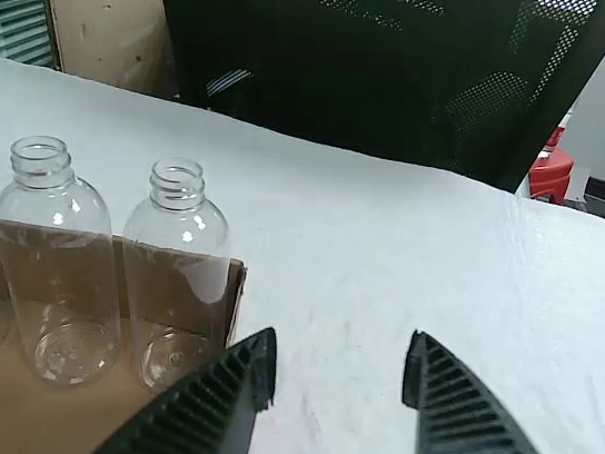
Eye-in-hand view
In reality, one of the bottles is 4.1 cm wide.
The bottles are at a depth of 19.5 cm.
